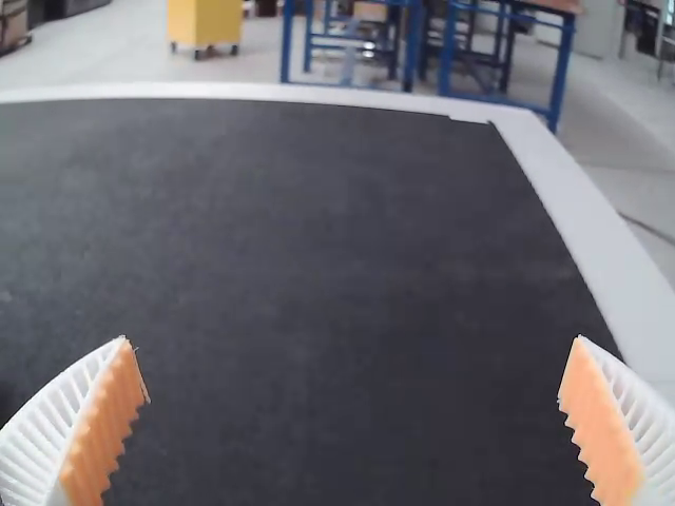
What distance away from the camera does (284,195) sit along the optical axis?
63.3cm

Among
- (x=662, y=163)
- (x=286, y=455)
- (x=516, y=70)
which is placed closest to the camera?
(x=286, y=455)

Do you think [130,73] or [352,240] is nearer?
[352,240]

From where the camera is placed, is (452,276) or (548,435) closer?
(548,435)

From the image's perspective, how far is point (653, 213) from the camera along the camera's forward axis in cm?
267.0

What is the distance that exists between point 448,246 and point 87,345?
1.145 feet

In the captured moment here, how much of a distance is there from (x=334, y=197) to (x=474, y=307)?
22.8 cm

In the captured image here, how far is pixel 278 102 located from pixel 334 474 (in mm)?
764

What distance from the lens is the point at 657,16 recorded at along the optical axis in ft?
20.405

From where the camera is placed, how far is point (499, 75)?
4478 mm

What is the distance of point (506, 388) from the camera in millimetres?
390

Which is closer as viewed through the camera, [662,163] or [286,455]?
[286,455]

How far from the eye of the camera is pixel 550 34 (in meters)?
6.234

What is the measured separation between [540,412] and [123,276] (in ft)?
1.164

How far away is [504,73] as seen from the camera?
4.166 meters

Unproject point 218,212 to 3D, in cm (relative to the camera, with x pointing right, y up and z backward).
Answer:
(-13.0, 5.5, -58.7)

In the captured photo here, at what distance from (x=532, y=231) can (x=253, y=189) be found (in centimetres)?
31.2

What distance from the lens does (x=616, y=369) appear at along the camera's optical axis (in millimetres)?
111

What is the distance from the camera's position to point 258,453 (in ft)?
1.068

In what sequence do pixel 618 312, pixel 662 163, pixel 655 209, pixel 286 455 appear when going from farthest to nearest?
1. pixel 662 163
2. pixel 655 209
3. pixel 618 312
4. pixel 286 455

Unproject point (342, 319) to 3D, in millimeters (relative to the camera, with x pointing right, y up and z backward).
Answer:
(-2, -42, -448)

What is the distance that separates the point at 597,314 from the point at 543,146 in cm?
48.8

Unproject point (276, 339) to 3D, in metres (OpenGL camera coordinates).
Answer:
(-0.050, -0.054, -0.420)
